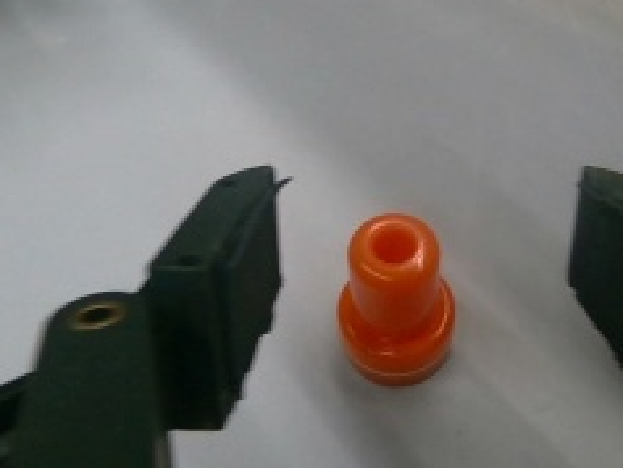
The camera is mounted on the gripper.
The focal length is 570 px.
(1) I'd like to know the width of the small orange plug. (Unit: cm) Format: JSON
Solution: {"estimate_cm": 2.5}
(2) Looking at this photo, what's the depth of the small orange plug? (Unit: cm) Format: JSON
Solution: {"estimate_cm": 11.0}
